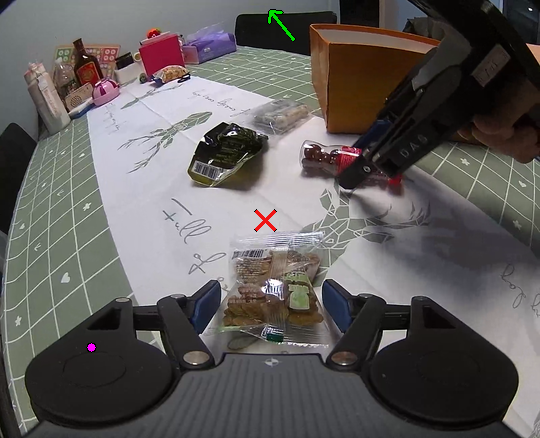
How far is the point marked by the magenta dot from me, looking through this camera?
2.1 in
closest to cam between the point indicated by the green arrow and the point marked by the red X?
the point marked by the red X
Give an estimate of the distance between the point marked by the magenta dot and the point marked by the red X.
6.7 in
